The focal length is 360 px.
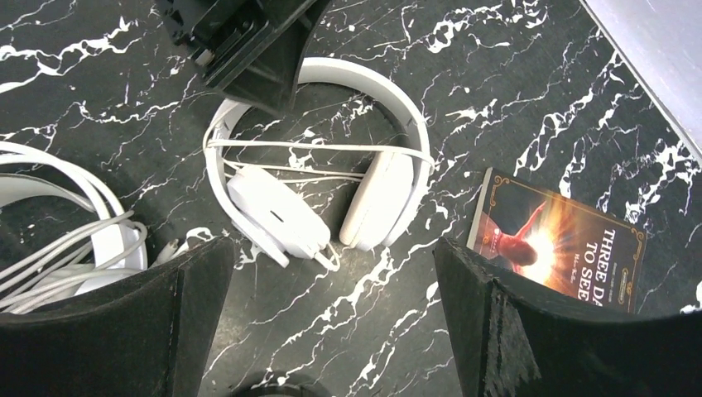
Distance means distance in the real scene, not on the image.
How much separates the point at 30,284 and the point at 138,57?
0.657 ft

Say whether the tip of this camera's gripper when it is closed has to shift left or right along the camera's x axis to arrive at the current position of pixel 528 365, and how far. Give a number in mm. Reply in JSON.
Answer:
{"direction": "right", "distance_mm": 45}

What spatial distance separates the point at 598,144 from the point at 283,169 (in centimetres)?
36.1

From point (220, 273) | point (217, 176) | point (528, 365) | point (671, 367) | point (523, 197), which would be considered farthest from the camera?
point (523, 197)

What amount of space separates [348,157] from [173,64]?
7.04 inches

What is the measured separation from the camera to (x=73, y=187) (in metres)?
0.297

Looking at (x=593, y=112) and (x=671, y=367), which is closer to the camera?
(x=671, y=367)

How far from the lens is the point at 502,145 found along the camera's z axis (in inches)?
15.17

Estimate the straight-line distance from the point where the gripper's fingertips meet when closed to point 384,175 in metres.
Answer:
0.139

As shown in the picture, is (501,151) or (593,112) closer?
(501,151)

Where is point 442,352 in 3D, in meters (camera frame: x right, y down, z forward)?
(0.090, 0.149, 0.354)

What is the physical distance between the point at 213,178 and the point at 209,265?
17.0cm

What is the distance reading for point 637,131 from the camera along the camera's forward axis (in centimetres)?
42.7

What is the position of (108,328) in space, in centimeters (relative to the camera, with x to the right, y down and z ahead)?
(-4.9, 2.5, 7.1)

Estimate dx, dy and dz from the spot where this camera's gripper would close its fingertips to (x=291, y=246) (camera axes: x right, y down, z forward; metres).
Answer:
(-0.037, 0.016, 0.118)

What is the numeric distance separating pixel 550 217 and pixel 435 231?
130 mm

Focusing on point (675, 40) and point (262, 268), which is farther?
point (675, 40)

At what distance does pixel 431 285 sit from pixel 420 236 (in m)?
0.051

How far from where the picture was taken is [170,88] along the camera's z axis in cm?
31.8

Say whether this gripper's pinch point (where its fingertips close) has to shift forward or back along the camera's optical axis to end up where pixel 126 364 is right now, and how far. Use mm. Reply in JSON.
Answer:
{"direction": "back", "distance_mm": 72}

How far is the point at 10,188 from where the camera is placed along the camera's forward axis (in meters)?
0.259

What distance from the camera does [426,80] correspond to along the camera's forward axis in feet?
1.220

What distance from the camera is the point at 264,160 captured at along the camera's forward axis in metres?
0.331

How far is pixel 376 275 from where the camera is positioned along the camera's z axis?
1.133 feet

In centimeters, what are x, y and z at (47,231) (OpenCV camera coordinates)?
(-24.9, 2.4, 29.0)

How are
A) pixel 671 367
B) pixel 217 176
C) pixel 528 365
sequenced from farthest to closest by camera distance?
pixel 217 176
pixel 528 365
pixel 671 367

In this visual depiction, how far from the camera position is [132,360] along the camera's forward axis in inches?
3.14
